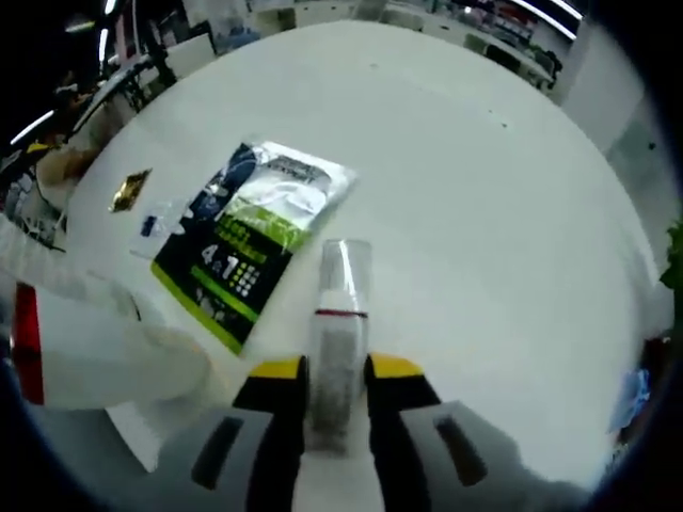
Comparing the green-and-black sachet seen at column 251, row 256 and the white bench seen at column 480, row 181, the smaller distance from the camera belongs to the green-and-black sachet.
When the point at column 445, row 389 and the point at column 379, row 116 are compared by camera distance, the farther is the point at column 379, row 116.
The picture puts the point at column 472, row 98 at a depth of 23.9cm.
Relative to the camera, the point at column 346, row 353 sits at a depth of 9.8cm.
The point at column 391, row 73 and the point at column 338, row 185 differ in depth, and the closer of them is the point at column 338, row 185.
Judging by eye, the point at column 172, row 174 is 18.8cm from the camera.
